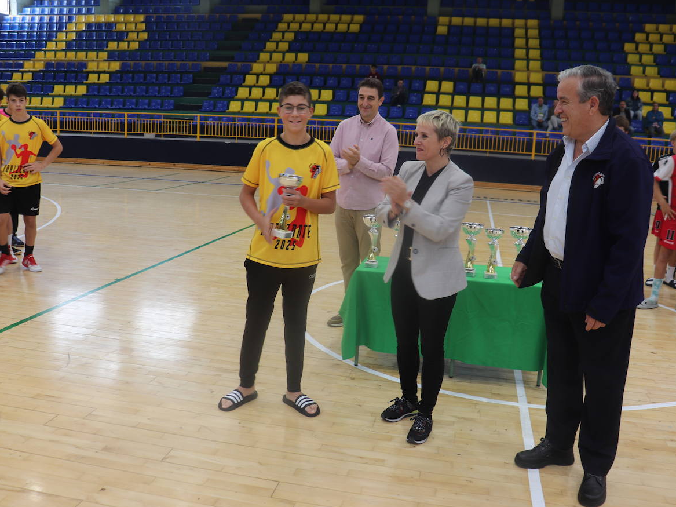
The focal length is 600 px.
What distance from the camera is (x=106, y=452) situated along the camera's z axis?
2723 millimetres

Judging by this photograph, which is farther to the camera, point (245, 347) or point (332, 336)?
point (332, 336)

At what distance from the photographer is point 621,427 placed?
3193 mm

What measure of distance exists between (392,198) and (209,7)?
2186cm

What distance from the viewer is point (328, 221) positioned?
9217mm

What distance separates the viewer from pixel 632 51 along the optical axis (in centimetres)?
1744

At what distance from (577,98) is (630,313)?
2.85 ft

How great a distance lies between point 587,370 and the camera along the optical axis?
247 cm

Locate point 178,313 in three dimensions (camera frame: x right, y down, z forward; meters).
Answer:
(-1.23, 0.46, 4.64)

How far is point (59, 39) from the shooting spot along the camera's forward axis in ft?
69.1

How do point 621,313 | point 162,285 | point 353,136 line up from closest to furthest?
point 621,313 < point 353,136 < point 162,285

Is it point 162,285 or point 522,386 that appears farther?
point 162,285

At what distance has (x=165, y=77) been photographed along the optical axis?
60.8ft

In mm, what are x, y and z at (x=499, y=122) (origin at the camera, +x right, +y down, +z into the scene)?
(4078, -3304, 15116)

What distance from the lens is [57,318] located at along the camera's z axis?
4.40 m

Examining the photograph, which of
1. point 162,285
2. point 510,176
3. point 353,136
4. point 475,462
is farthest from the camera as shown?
point 510,176

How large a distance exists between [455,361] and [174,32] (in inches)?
775

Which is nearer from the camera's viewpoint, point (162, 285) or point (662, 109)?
point (162, 285)

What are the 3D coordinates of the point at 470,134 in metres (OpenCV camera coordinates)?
(3.19, -2.87, 14.47)

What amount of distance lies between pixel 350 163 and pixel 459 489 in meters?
1.74

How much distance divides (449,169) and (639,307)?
3316 mm

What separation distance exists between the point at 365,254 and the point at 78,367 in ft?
6.58

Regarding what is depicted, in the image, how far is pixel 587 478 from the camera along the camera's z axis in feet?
8.29
